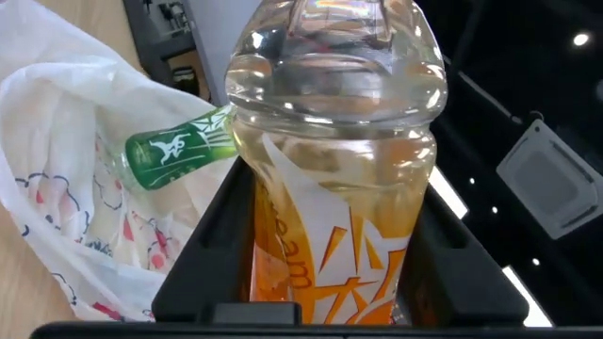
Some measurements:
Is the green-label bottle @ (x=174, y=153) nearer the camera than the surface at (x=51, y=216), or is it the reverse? Going with the surface at (x=51, y=216).
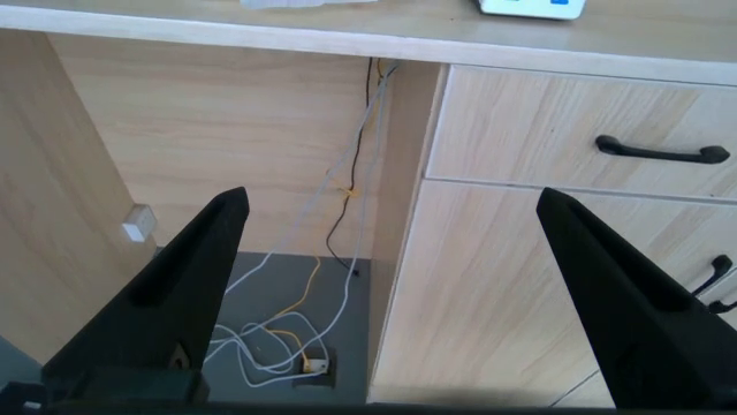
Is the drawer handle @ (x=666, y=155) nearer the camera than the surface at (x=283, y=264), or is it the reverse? Going with the drawer handle @ (x=666, y=155).
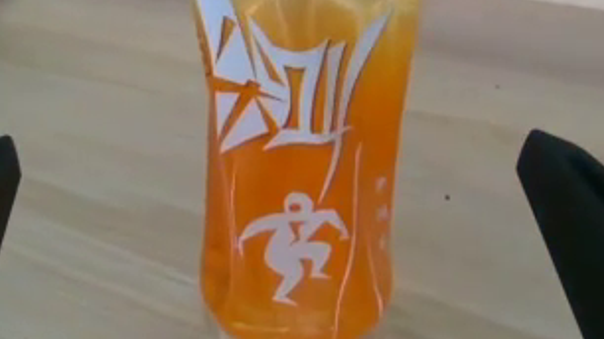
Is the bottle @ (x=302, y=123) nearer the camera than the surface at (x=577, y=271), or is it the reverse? Going with the surface at (x=577, y=271).
